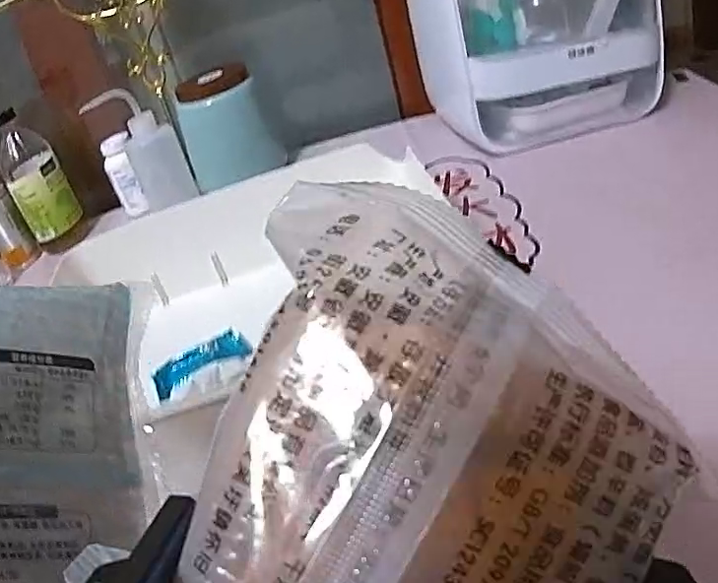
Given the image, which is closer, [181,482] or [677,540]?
[677,540]

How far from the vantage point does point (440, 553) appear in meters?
0.081

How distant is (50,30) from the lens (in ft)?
2.107

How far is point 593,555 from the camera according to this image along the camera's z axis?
0.262 feet

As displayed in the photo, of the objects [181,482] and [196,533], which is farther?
[181,482]

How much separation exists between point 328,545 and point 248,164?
61.9cm

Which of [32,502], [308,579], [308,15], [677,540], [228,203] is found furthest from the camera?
[308,15]

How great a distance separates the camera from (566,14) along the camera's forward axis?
53.4cm

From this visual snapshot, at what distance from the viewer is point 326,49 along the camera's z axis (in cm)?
72.3

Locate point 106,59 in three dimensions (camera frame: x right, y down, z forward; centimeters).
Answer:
(-32.1, -29.9, 68.2)

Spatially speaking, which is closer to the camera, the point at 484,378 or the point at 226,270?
the point at 484,378

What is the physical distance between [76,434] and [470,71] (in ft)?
1.612

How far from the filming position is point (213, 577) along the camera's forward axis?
0.285 ft

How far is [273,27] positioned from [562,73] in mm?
359

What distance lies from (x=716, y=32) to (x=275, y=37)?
298.2 cm

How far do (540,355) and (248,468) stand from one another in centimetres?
5.0

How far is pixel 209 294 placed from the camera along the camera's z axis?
53.0 cm

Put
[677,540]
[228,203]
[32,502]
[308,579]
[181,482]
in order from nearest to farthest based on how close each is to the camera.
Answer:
[308,579], [32,502], [677,540], [181,482], [228,203]

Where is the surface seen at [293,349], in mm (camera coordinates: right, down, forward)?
(-11, 9, 97)

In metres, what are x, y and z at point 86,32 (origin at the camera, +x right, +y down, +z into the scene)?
(-0.344, -0.331, 0.655)

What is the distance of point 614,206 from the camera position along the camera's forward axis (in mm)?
496

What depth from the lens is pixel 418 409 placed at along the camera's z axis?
8.7 centimetres
